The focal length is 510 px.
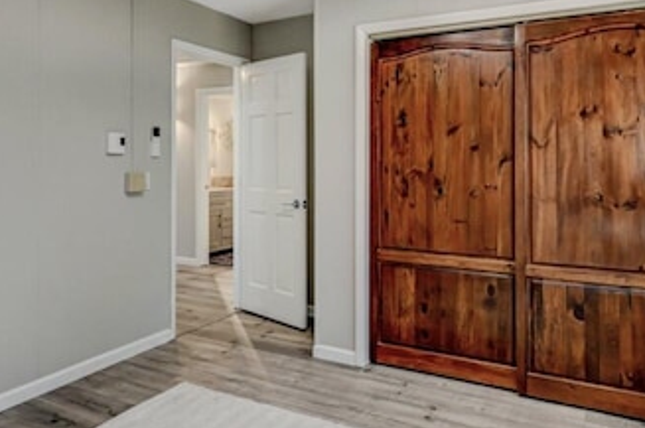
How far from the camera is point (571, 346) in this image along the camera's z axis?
2.74 m

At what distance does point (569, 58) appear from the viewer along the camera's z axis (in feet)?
8.41

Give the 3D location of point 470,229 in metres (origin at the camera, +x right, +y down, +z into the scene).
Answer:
(0.86, 0.07, 2.96)

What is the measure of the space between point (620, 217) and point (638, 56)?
0.80m

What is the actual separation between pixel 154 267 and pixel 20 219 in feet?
3.36

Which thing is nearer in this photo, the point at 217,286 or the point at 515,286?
the point at 515,286

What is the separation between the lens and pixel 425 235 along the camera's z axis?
310cm

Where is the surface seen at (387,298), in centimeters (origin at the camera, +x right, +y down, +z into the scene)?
(42, 51, 330)

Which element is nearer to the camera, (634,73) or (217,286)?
(634,73)

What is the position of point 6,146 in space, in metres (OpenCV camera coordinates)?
(-1.65, -0.37, 2.73)

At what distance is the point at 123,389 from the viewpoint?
10.0 ft

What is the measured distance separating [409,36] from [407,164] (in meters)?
0.78

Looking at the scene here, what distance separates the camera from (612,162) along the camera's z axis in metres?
2.52

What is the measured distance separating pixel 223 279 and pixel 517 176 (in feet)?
12.3

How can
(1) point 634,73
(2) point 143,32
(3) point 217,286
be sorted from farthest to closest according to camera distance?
(3) point 217,286, (2) point 143,32, (1) point 634,73

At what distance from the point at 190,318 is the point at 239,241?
726 mm

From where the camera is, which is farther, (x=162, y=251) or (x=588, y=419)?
(x=162, y=251)

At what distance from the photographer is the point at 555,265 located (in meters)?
2.73

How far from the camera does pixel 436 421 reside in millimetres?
2655

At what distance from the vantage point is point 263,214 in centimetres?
429

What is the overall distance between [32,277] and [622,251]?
311 cm

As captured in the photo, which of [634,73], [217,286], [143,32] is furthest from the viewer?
[217,286]

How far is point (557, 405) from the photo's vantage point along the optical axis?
2785 mm
